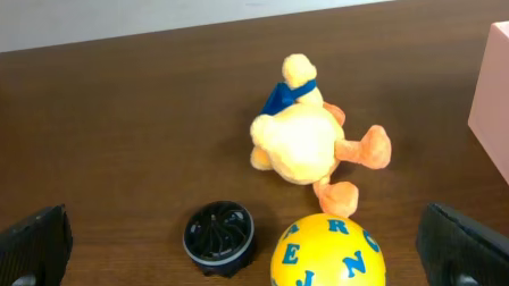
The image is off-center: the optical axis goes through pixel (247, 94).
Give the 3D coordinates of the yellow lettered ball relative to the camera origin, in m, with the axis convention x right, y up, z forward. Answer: (0.045, -0.094, 0.207)
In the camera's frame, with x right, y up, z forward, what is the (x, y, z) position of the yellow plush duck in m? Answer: (0.043, -0.042, 0.286)
